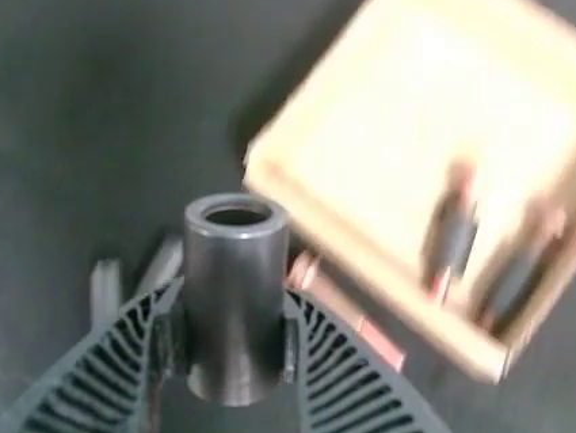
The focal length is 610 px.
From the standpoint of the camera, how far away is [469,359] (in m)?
0.301

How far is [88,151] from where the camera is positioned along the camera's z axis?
360mm

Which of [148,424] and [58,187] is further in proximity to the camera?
[58,187]

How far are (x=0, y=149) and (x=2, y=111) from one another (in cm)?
2.4

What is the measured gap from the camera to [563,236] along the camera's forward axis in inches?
12.77

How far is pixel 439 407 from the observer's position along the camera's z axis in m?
0.327

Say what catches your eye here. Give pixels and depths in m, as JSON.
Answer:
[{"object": "open tan cardboard box", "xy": [426, 76], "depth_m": 0.353}, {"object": "upright dark cylindrical sleeve", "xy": [233, 245], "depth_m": 0.113}]

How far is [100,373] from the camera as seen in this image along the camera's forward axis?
10.2cm

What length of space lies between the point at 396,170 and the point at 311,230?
61 mm

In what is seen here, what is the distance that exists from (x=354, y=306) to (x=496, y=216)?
8.9 centimetres

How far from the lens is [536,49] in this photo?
329 mm

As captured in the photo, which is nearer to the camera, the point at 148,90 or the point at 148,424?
the point at 148,424

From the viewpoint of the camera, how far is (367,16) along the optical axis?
0.331 meters

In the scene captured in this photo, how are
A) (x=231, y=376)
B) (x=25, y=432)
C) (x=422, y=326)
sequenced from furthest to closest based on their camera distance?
(x=422, y=326) > (x=231, y=376) > (x=25, y=432)

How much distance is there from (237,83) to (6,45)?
0.494 feet

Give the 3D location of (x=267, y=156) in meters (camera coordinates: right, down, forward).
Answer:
(-0.011, -0.032, 0.326)

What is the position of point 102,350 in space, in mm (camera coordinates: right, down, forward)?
(-33, 24, 109)

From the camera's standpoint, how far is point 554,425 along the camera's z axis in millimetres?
323
